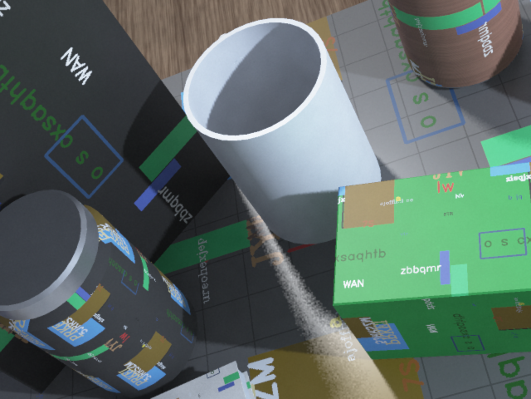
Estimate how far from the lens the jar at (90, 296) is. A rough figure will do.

Approx. 15in

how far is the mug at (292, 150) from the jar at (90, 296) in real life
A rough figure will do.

Approx. 5in

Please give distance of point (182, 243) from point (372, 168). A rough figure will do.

Approx. 5in

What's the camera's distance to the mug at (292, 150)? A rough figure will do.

Approx. 16in

